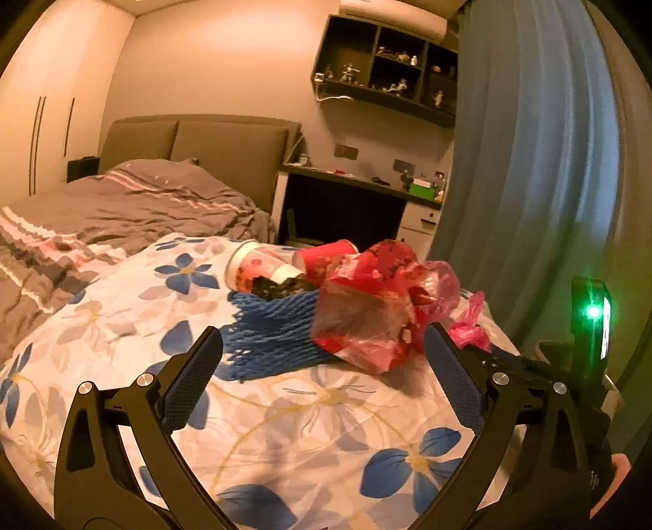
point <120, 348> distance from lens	17 centimeters
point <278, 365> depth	20 centimeters
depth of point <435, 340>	9 centimeters
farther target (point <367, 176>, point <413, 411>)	point <367, 176>
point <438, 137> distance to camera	165 centimeters
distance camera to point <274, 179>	152 centimeters
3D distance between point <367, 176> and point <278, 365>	182 centimeters
